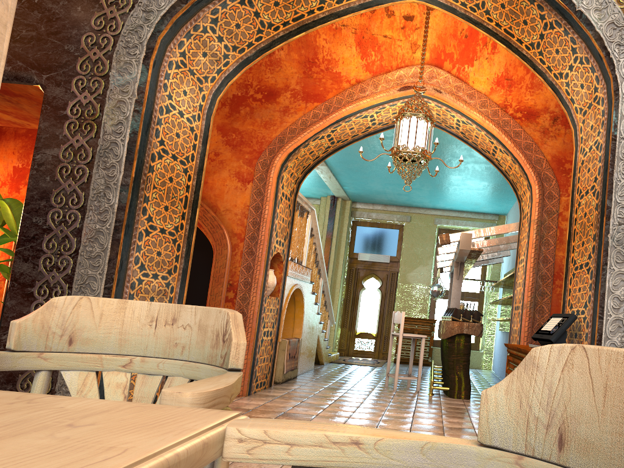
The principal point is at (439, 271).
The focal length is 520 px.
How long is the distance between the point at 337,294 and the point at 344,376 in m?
4.76

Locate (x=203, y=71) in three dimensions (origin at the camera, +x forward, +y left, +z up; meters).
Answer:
(4.70, 2.14, 1.81)

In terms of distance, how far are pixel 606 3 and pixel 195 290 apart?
262 inches

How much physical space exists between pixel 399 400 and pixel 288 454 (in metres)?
7.15

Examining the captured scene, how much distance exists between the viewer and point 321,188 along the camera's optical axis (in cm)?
1374

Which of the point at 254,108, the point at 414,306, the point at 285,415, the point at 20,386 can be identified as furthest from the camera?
the point at 414,306

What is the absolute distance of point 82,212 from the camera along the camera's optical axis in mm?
3867

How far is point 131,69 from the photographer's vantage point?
3.87 m

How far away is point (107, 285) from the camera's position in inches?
150

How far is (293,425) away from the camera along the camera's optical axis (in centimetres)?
81

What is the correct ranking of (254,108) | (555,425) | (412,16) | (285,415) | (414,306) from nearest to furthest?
(555,425), (285,415), (412,16), (254,108), (414,306)

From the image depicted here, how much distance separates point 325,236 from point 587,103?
35.3ft

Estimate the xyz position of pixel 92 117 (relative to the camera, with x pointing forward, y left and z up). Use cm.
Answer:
(392, 263, 116)

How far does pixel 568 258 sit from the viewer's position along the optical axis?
4.86m

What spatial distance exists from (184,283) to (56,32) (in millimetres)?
2227

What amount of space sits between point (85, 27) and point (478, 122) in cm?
466

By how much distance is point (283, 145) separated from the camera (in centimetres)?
719

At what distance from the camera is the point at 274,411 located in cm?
605

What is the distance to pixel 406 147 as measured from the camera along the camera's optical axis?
607 centimetres

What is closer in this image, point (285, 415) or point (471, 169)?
point (285, 415)

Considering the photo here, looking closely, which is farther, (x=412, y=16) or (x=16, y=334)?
(x=412, y=16)

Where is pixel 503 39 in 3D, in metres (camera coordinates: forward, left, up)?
(5.09, -0.61, 2.27)

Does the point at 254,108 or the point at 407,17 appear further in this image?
the point at 254,108
